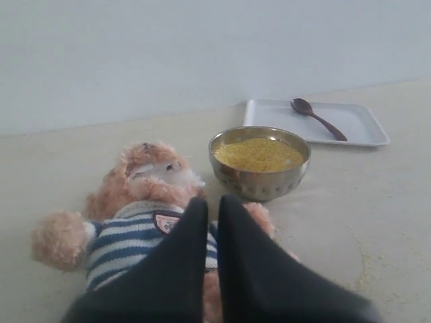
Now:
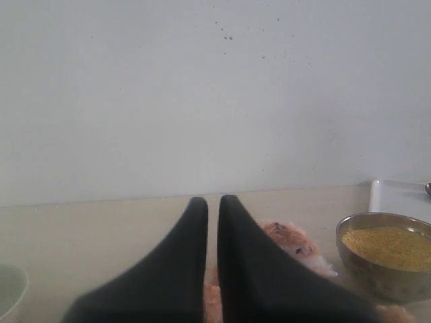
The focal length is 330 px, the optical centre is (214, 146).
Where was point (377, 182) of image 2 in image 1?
[251, 101]
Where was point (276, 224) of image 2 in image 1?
[145, 144]
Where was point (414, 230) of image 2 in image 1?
[275, 138]
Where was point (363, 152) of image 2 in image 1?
[239, 73]
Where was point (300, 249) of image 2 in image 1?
[171, 166]
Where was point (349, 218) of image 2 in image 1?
[221, 134]
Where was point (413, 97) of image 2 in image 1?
[280, 16]
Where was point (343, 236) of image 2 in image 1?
[216, 151]
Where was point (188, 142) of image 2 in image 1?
[50, 69]
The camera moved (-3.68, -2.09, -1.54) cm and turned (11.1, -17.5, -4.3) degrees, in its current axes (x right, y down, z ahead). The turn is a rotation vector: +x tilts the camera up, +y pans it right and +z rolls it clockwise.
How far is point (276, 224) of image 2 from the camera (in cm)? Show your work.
Same point in image 1: (145, 144)
Lens distortion: small
Corrected for the turn = (145, 144) rotated by (-11.1, 17.5, 4.3) degrees = (245, 207)
Parallax in x = 245 - 276 = -31 px
Pixels from centre = 245 - 214 = 31 px
Depth = (focal length · move right - pixels from centre · move ahead) / parallax = (330 · (-3.68) - 31 · (-1.54)) / (-31) = (-1214.4 - (-47.74)) / (-31) = -1166.66 / (-31) = 37.6 cm
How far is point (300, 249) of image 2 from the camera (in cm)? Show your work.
Same point in image 1: (171, 166)
Lens distortion: small
Corrected for the turn = (171, 166) rotated by (-11.1, 17.5, 4.3) degrees = (269, 233)
Parallax in x = 269 - 300 = -31 px
Pixels from centre = 269 - 214 = 55 px
Depth = (focal length · move right - pixels from centre · move ahead) / parallax = (330 · (-3.68) - 55 · (-1.54)) / (-31) = (-1214.4 - (-84.7)) / (-31) = -1129.7 / (-31) = 36.4 cm
